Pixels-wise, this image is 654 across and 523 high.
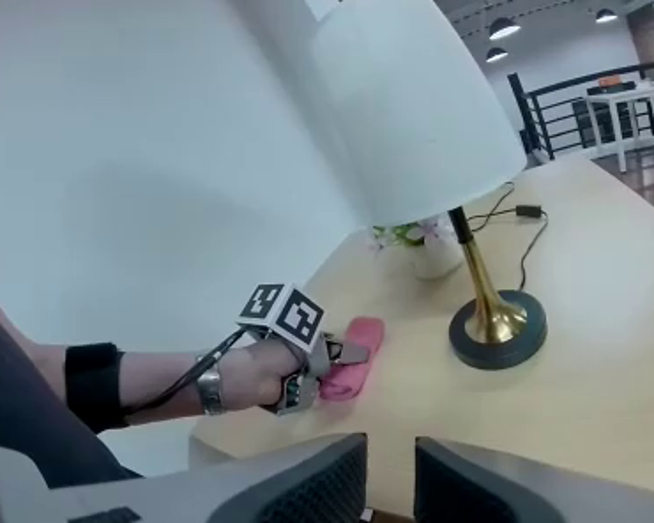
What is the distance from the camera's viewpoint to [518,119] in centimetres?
430.6

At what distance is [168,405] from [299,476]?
273 millimetres

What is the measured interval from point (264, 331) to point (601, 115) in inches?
159.32

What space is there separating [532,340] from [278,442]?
394 millimetres

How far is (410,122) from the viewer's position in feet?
0.585

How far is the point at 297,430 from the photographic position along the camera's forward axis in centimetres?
36.6

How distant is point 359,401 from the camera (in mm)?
342

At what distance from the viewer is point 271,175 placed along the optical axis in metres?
1.051

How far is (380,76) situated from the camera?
179 mm

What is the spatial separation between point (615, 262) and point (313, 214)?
1.047m

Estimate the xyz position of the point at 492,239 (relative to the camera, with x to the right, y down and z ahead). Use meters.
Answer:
(0.355, -0.059, 0.512)

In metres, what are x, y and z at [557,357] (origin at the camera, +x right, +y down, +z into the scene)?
(0.247, 0.100, 0.206)

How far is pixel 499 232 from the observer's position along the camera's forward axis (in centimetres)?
52.0

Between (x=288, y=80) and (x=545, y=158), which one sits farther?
(x=545, y=158)

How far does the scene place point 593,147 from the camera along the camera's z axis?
2.225 metres

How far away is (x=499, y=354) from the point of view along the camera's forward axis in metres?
0.243

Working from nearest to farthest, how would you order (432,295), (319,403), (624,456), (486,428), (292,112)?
(624,456), (486,428), (319,403), (432,295), (292,112)

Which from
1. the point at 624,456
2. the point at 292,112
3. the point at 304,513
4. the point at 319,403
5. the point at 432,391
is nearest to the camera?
the point at 304,513

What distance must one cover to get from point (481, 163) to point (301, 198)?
3.309ft

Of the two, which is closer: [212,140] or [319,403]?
[319,403]

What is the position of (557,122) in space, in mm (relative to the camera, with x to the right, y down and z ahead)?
(3169, -2231, 2839)

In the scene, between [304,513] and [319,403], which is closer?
[304,513]
